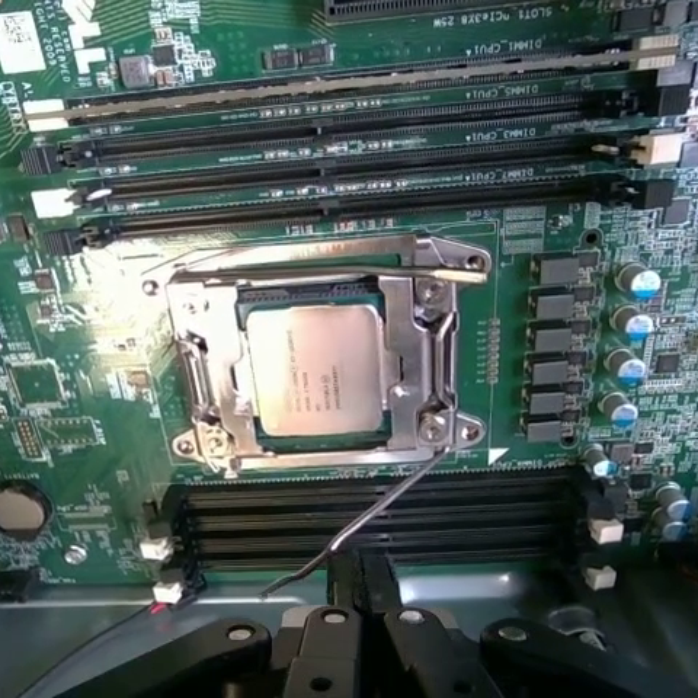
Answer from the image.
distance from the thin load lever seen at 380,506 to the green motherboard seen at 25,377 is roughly 125 mm
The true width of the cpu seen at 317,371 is 39 mm.
